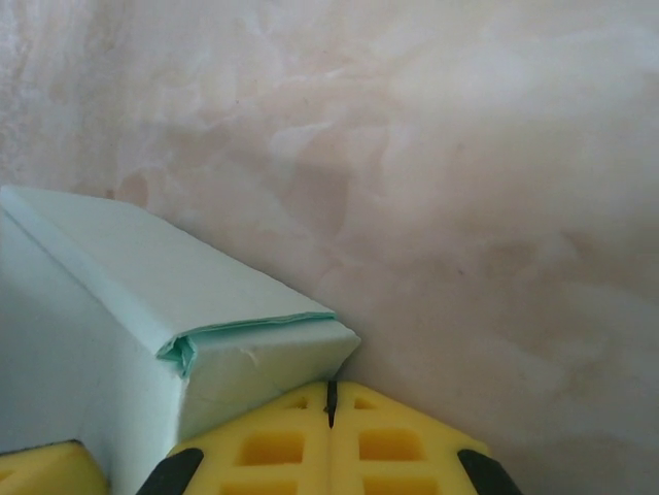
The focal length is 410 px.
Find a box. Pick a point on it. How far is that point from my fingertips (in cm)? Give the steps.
Where the fingertips would meet: pixel (332, 405), depth ≈ 9.3 cm
Box: pixel (142, 337), depth ≈ 6.6 cm
Ahead = object depth - fingertip depth = 6.6 - 9.3 = -2.7 cm
Right of the fingertips ≈ -3.1 cm
Down from the fingertips ≈ -2.1 cm
Total distance = √(ahead² + right² + down²) = √((-2.7)² + (-3.1)² + (-2.1)²) = 4.6 cm
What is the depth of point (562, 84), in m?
0.068
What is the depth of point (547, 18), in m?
0.070
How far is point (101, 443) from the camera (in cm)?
7.7
